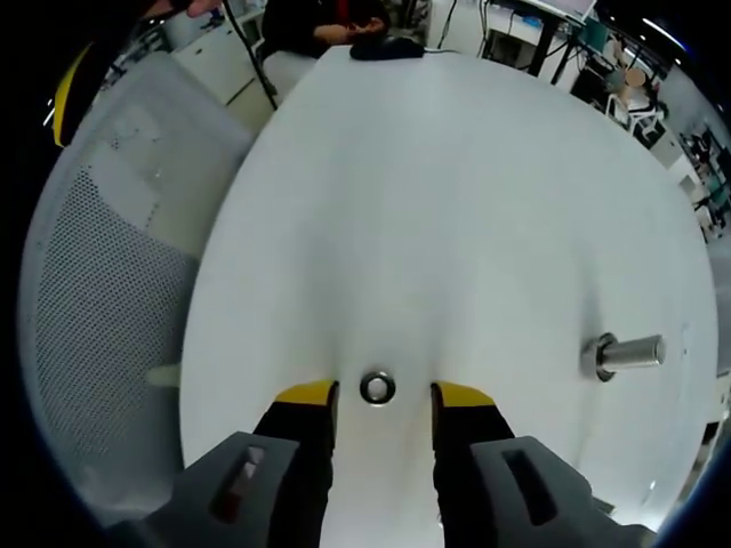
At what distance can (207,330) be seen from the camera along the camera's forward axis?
0.133 meters

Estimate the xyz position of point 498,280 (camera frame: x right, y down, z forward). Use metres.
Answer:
(0.077, 0.001, 0.137)

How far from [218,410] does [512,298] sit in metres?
0.201

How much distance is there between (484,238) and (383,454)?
0.482ft

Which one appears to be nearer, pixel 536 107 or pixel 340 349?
pixel 340 349

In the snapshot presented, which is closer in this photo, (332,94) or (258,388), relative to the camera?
(258,388)

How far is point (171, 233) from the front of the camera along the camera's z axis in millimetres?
140

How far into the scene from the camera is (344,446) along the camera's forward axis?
0.111 metres

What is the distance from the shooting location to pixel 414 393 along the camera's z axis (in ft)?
0.393

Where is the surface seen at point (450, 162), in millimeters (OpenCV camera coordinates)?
(59, -91, 167)

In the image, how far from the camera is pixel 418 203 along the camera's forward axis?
0.508 ft

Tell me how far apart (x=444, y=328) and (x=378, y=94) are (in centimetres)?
23.6

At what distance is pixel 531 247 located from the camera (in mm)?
144

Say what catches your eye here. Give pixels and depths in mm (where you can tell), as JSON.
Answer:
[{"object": "mesh chair", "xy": [115, 228]}, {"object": "washer", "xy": [377, 389], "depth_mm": 121}]

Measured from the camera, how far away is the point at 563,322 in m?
0.127

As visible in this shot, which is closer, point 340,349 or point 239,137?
point 340,349

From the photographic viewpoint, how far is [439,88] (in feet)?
0.676

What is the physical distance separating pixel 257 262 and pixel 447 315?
123 millimetres
